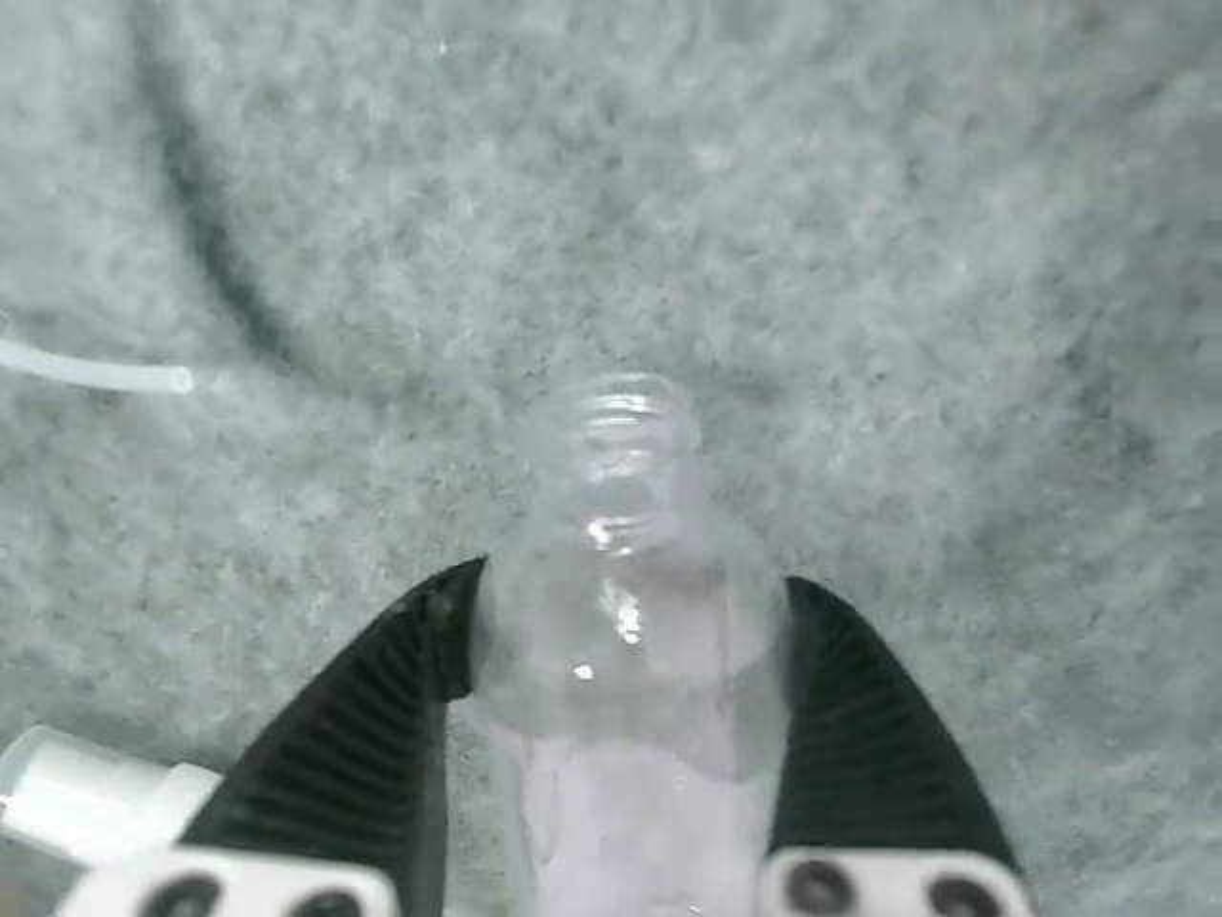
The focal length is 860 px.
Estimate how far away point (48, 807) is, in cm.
13.8
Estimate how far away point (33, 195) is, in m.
0.112
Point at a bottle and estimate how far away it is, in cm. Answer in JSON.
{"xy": [631, 635], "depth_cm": 11.9}
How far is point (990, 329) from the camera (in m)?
0.115
